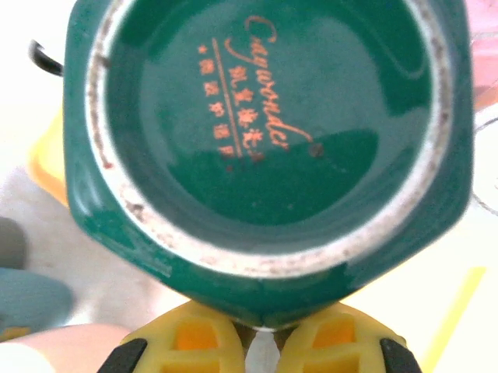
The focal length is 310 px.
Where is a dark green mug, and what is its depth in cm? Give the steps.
Location: (267, 151)
Edge pixels: (66, 164), (471, 164)
Size in pixels = 471 − 66 = 405 px
Actual size ≈ 8.1 cm
Distance = focal length × actual size ÷ size in pixels = 310 × 8.1 ÷ 405 = 6.2 cm
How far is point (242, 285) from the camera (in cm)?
5.6
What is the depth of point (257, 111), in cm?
6.1
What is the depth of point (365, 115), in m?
0.060
